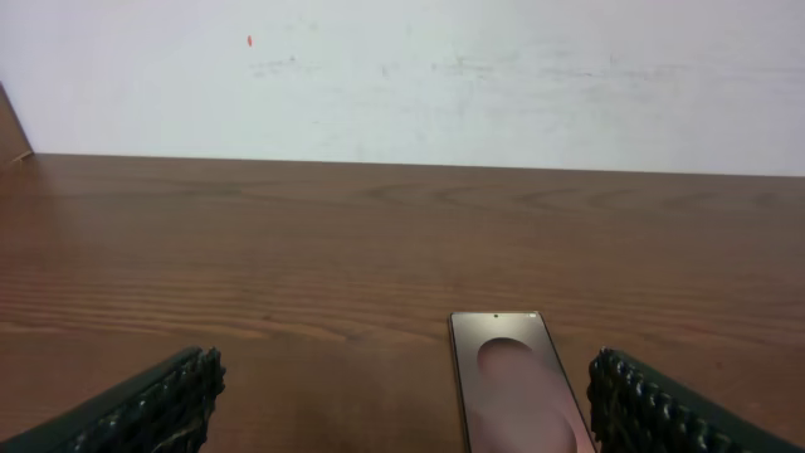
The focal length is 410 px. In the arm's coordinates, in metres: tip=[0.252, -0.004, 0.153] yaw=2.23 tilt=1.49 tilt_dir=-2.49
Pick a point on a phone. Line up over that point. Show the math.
Phone: at (521, 413)
Going straight down, the gripper lands: below the image
Error right in the image ≈ 0.083 m
Error up in the image ≈ 0.103 m
Image right, in the arm's axes = (cos(yaw), sin(yaw)) = (cos(2.23), sin(2.23)) = (-0.612, 0.790)
Image up, in the arm's axes = (-sin(yaw), cos(yaw)) = (-0.790, -0.612)
Move = error right × image right + error up × image up = 0.083 × (-0.612, 0.790) + 0.103 × (-0.790, -0.612) = (-0.132, 0.003) m
New position = tip + move = (0.252, -0.004) + (-0.132, 0.003) = (0.120, -0.001) m
Distance to move = √((-0.132)² + 0.003²) = 0.132 m
Already lined up (within 0.02 m)? 0.132 ≥ 0.02, so no
